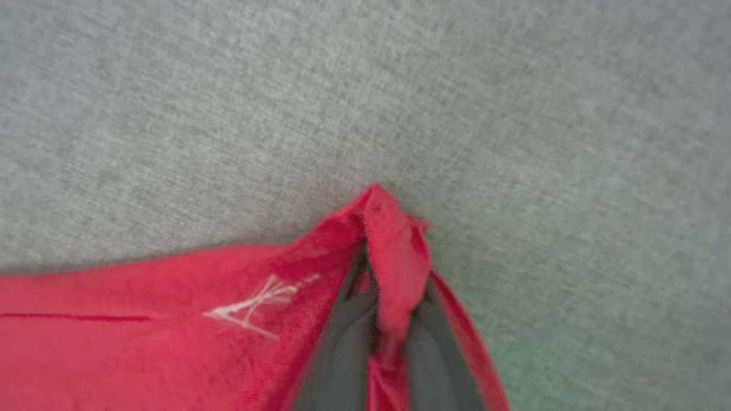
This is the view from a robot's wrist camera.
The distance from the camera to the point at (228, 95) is 8.1 centimeters.
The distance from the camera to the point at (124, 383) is 9.3 centimeters.
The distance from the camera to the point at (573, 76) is 7.8 centimeters.
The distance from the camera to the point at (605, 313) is 8.9 centimeters.
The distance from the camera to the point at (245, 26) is 7.8 centimeters.
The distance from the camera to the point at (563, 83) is 7.9 centimeters.
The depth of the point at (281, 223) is 8.7 centimeters.
